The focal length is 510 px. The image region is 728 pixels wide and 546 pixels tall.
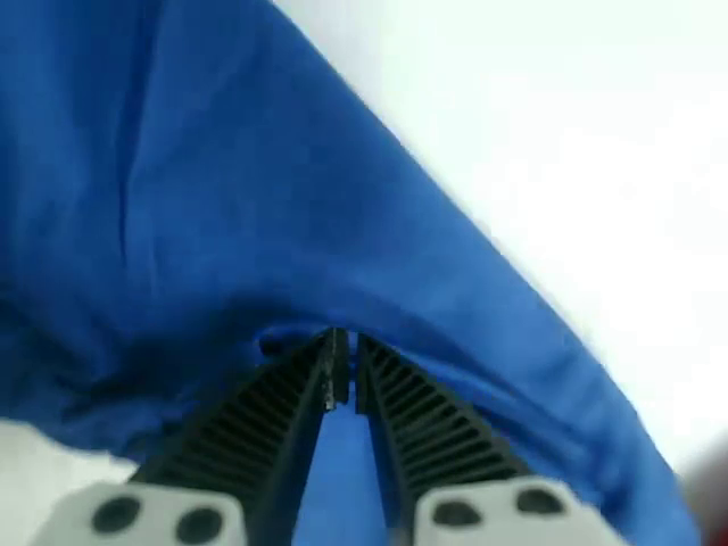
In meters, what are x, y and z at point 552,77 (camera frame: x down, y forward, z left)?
(-0.054, 0.142, -0.049)

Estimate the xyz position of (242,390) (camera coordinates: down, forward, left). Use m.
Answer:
(0.023, 0.101, 0.026)

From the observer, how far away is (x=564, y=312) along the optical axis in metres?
0.159

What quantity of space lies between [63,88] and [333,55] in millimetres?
68

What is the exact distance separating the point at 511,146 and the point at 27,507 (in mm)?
190

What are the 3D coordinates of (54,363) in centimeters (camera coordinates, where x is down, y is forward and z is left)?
(2.5, 14.6, 9.0)

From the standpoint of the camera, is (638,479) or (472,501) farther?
(638,479)

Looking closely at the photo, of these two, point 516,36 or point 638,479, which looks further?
point 638,479

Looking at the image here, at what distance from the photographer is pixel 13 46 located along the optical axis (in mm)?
123

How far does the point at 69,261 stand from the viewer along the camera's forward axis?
0.138 meters

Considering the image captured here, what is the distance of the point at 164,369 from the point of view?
0.493ft

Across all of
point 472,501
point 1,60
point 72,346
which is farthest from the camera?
point 72,346

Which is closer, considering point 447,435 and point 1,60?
point 447,435

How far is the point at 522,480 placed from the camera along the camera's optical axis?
0.256 feet

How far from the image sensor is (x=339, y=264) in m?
0.146

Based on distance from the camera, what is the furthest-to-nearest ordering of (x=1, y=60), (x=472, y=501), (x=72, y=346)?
1. (x=72, y=346)
2. (x=1, y=60)
3. (x=472, y=501)

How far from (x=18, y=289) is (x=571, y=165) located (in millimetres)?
157

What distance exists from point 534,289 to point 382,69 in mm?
78

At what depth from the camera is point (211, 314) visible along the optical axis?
14.7cm

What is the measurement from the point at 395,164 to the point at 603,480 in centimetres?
12.0

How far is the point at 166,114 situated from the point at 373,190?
0.056 m

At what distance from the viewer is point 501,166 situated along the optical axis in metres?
0.147

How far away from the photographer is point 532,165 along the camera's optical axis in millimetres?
148
